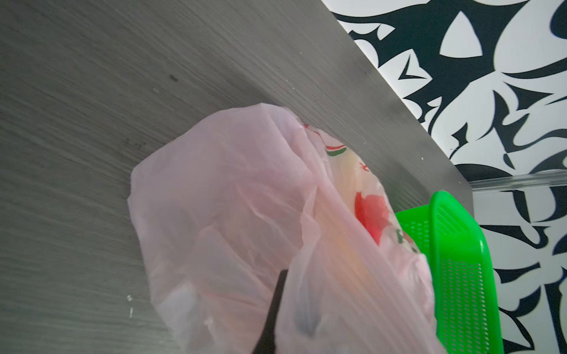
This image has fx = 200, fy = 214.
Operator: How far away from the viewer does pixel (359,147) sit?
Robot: 399 millimeters.
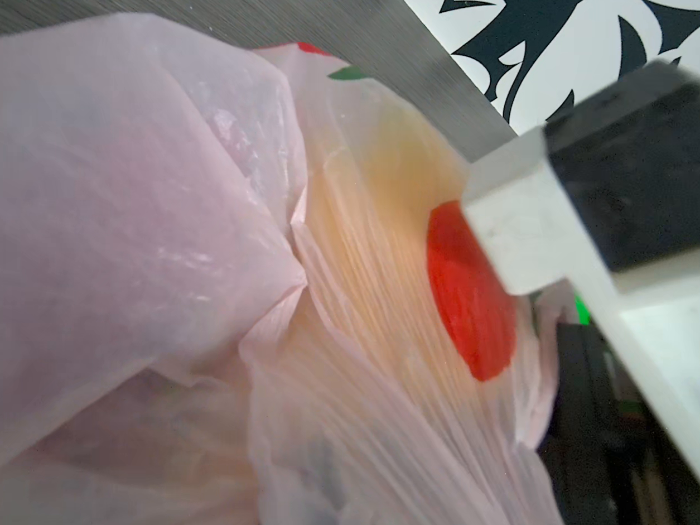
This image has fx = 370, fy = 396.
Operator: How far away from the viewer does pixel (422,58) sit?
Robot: 442 millimeters.
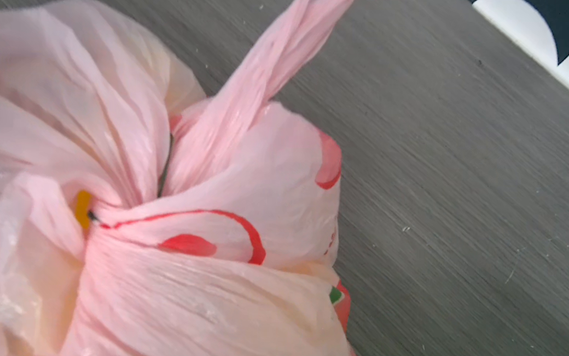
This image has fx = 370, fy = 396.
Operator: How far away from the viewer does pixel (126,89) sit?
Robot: 124 millimeters.
